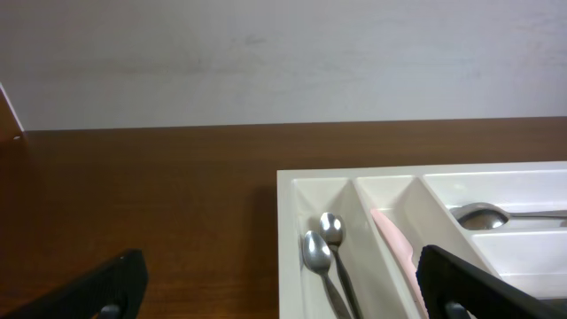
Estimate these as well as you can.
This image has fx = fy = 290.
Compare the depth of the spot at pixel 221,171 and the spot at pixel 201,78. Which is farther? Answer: The spot at pixel 201,78
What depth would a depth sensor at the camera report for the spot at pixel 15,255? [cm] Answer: 32.2 cm
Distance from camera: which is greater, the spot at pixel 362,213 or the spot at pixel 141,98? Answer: The spot at pixel 141,98
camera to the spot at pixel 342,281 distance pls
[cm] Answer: 28.2 cm
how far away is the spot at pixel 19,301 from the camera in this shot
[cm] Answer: 27.3 cm
